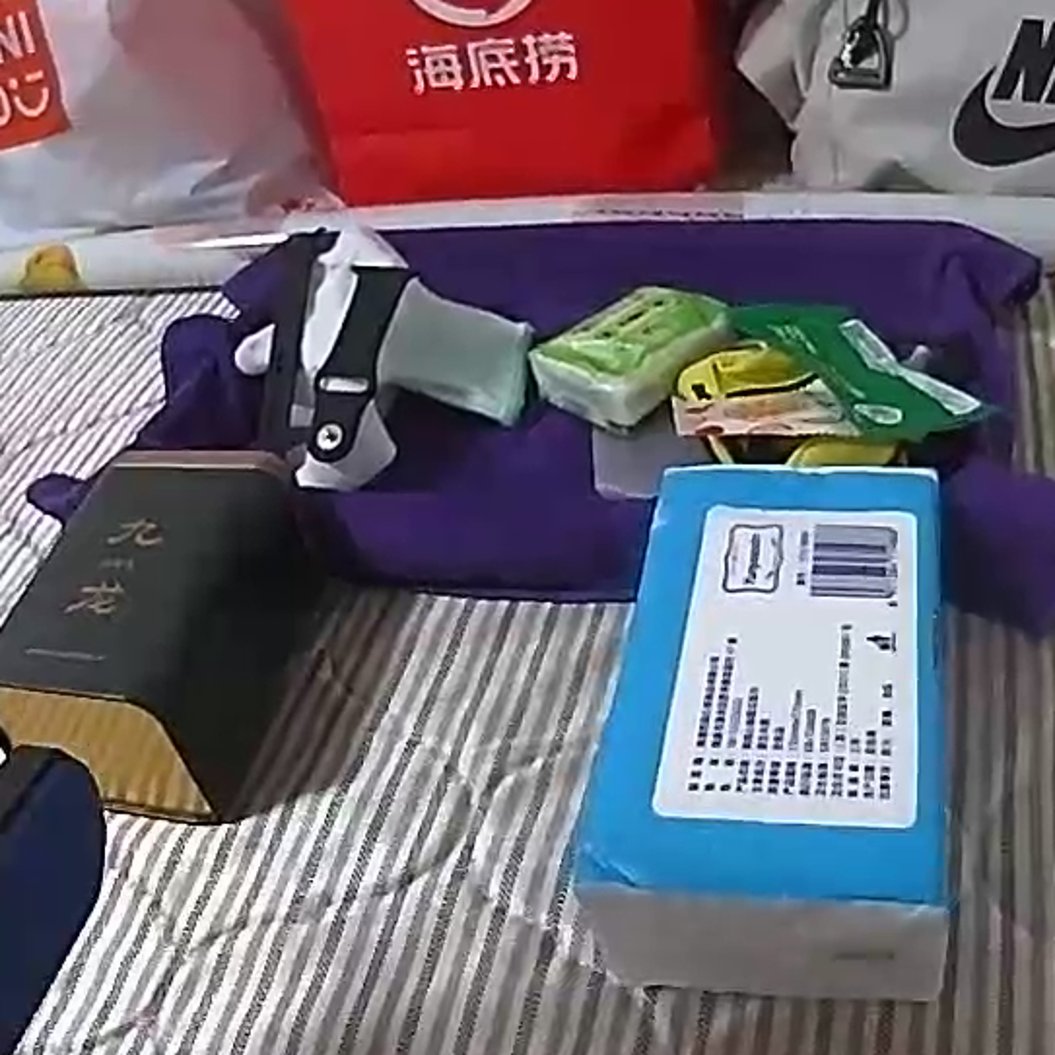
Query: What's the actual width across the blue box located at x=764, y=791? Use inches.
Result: 3.4
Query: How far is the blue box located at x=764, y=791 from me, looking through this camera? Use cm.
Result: 28.0
